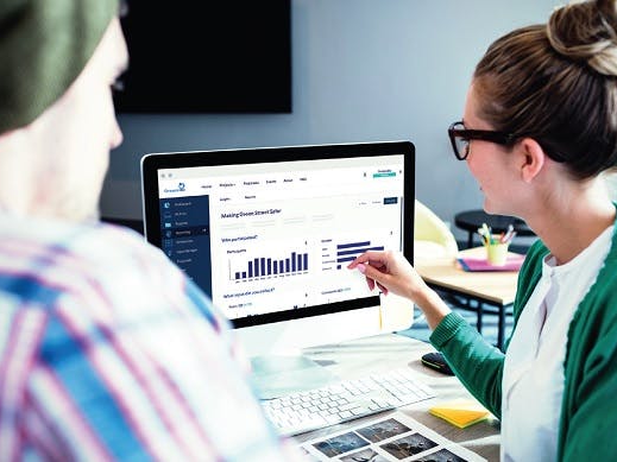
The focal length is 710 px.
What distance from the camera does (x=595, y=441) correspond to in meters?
0.96

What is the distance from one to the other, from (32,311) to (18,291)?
1cm

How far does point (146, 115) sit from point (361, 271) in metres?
4.88

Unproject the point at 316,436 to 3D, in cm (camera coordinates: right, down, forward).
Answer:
(1, 35, 123)

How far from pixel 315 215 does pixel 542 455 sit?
0.61m

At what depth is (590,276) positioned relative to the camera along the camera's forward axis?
108cm

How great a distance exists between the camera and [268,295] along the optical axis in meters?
1.43

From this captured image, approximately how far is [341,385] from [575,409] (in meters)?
0.51

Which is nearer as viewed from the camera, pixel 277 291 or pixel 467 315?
pixel 277 291

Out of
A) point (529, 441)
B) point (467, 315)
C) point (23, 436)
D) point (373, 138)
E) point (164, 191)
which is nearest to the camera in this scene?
point (23, 436)

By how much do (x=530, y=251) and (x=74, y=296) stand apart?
1147 millimetres

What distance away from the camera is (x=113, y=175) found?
20.6ft

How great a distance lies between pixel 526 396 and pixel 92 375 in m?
0.93

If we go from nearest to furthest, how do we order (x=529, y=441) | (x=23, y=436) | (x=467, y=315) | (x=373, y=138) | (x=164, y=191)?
(x=23, y=436)
(x=529, y=441)
(x=164, y=191)
(x=467, y=315)
(x=373, y=138)

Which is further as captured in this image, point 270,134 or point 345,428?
point 270,134

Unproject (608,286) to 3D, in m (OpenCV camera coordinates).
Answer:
(0.43, 0.08, 1.03)

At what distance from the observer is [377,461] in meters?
1.14

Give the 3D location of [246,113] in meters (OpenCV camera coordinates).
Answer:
(-0.48, -0.91, 5.55)

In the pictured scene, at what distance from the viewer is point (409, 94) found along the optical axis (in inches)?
199

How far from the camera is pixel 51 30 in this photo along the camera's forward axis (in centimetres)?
41

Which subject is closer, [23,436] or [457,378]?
[23,436]

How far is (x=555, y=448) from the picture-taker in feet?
3.65

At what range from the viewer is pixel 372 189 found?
148 cm
